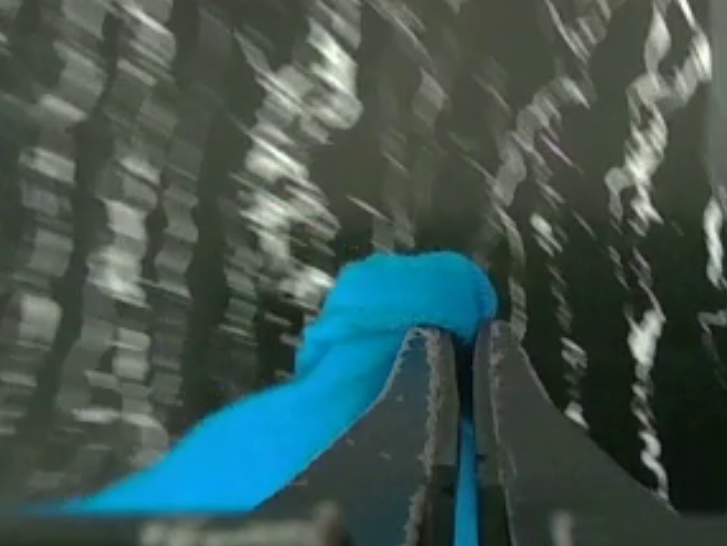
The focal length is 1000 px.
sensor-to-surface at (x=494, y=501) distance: 84 mm
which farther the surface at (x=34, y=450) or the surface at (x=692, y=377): The surface at (x=34, y=450)
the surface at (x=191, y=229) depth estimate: 608 mm
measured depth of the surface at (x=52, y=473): 601 mm
